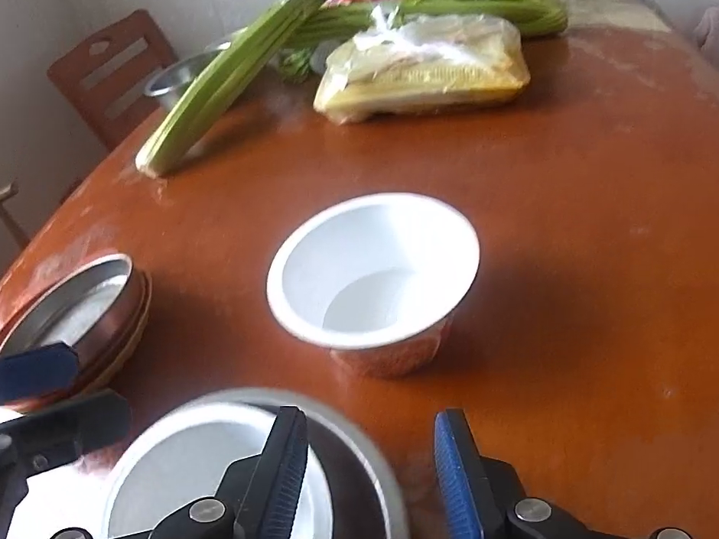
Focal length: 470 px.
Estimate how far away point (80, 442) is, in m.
0.118
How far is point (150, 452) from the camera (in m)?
0.180
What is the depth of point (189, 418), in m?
0.186
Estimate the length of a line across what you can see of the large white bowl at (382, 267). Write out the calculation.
Real size ≈ 10.9 cm
Opposite edges: (270, 308), (475, 234)
Apparent size = √((475 − 270)² + (308 − 234)²) = 218 px
